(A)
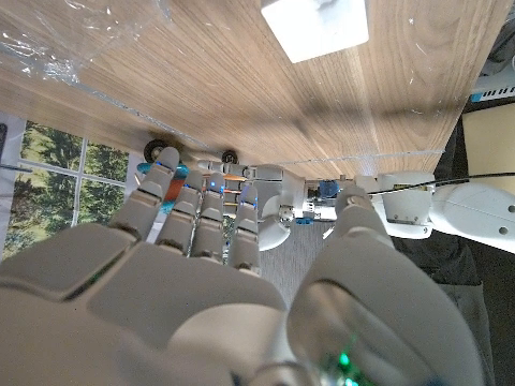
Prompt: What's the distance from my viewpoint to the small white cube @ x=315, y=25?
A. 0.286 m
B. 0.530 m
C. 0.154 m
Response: C.

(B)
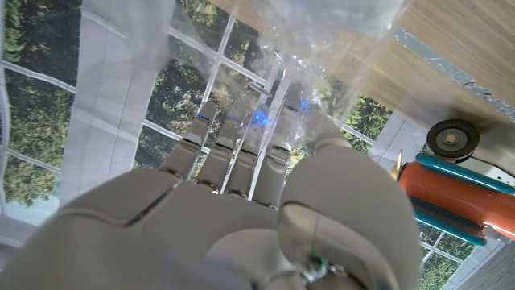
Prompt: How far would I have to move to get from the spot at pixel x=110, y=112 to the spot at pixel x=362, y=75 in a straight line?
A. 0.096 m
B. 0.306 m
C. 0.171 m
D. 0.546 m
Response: D.

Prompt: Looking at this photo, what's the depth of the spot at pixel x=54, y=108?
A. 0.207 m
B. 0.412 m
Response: B.

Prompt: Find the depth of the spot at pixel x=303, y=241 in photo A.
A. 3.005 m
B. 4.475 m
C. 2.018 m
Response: C.

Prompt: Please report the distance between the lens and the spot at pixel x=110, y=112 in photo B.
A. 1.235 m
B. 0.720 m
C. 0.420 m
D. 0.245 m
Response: C.

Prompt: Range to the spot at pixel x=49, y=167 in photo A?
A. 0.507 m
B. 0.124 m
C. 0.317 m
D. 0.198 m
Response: A.

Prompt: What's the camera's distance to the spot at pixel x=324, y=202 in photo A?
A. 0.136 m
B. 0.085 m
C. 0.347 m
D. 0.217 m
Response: C.

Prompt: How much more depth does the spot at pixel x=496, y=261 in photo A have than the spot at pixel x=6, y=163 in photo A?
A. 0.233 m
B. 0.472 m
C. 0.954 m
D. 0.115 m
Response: C.

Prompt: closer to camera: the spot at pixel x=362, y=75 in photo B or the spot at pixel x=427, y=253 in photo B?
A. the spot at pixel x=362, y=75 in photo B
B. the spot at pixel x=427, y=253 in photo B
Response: A.

